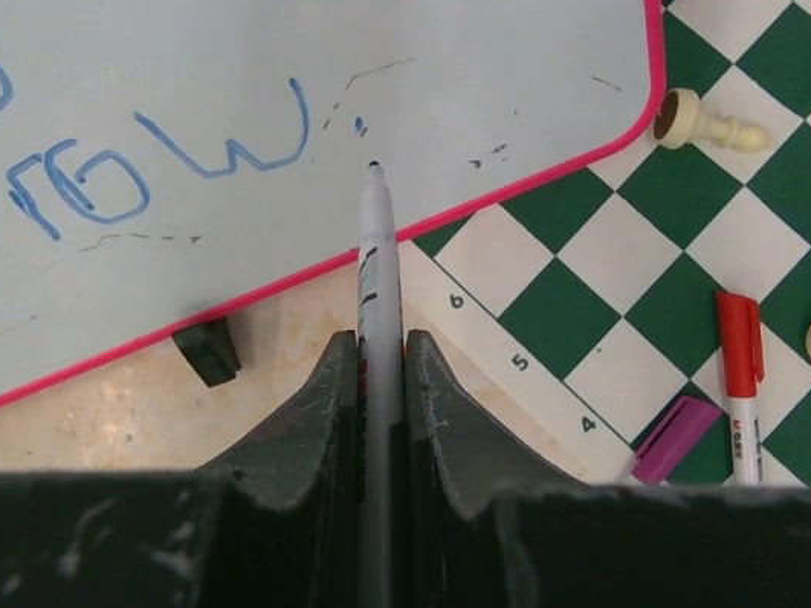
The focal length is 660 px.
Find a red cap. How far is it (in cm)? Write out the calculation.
Position in the image: (736, 309)
Edge pixels: (736, 295), (747, 397)
Size in pixels = √((747 - 736)² + (397 - 295)²) = 103 px
Real size ≈ 4.0 cm
Distance from the camera = focal length · real size / size in pixels = 660 · 4.0 / 103 = 25.6 cm
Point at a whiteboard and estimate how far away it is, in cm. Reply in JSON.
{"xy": [98, 72], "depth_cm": 20.1}
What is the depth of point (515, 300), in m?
0.279
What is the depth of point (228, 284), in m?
0.260
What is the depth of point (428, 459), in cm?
7.6
